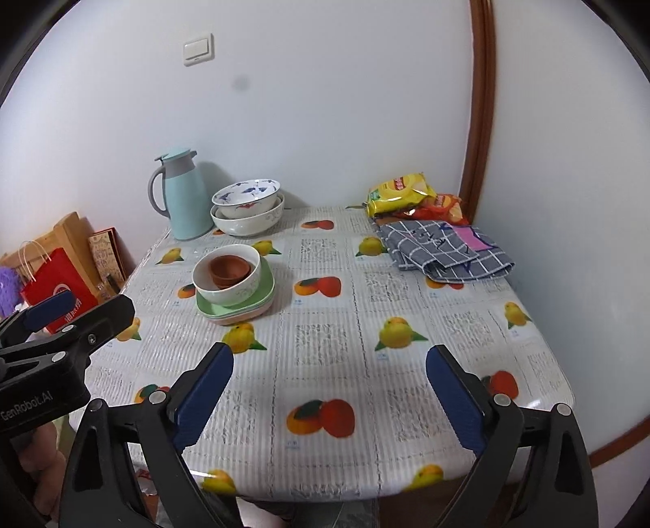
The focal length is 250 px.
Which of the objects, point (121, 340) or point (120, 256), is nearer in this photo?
point (121, 340)

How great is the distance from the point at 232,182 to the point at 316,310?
497 mm

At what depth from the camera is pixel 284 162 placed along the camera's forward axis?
64.8 centimetres

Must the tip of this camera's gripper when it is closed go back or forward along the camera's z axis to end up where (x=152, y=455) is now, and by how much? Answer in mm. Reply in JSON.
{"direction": "back", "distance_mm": 87}

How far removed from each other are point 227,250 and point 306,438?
338 millimetres

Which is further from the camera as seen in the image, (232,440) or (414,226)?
(414,226)

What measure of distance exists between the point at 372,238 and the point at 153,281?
51.8 cm

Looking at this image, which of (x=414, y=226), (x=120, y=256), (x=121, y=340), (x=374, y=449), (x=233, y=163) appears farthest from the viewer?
(x=120, y=256)

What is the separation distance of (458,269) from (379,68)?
1.846ft

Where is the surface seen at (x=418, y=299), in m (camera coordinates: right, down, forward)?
(0.158, 0.039, 0.429)

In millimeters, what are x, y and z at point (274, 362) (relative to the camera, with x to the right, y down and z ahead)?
(-80, 120, 336)

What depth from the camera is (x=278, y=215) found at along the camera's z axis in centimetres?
59.1

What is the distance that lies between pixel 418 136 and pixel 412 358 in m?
0.624

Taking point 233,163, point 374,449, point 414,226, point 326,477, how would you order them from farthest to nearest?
1. point 233,163
2. point 414,226
3. point 374,449
4. point 326,477

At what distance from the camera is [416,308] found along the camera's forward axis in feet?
1.351

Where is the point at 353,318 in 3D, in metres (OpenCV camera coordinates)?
(0.037, 0.066, 0.400)

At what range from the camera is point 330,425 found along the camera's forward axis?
26.7 cm

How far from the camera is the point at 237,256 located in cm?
42.3

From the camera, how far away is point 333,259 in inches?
20.35

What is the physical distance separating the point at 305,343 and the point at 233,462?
0.662ft

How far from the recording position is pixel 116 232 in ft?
2.259

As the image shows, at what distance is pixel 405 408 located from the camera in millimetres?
279

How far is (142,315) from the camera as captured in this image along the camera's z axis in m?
0.391

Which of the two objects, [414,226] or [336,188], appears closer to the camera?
[414,226]

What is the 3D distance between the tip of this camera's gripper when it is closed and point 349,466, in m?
0.203

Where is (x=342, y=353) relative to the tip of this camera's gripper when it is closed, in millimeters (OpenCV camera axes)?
(16, 72, 218)

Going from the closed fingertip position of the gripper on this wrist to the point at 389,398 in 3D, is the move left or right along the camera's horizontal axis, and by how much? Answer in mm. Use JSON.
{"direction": "right", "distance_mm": 76}
